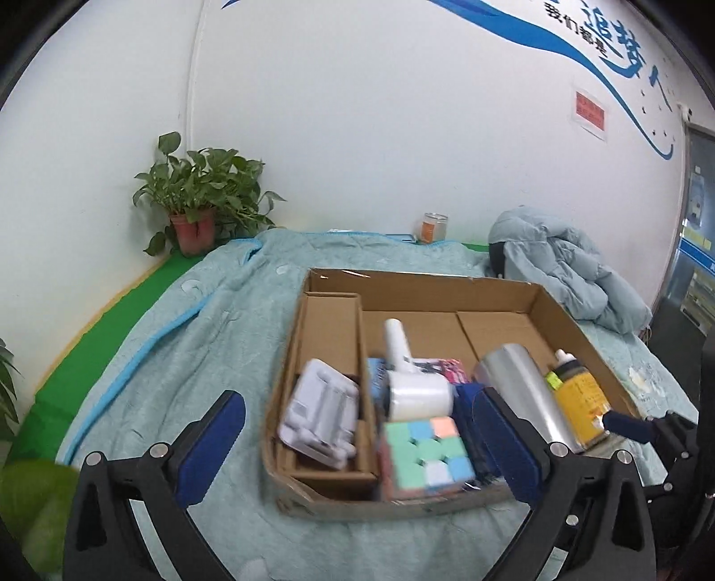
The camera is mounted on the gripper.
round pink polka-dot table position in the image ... no round pink polka-dot table in this image
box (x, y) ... (559, 309)
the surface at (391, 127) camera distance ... 78cm
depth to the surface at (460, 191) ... 91cm
